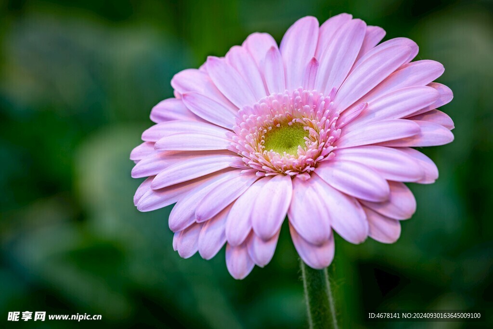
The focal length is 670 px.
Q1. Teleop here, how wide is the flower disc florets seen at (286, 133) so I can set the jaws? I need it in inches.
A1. Just about 1.4 inches.

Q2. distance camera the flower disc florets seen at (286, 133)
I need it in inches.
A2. Depth: 8.4 inches.

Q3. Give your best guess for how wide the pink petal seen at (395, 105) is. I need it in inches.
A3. It measures about 0.3 inches.

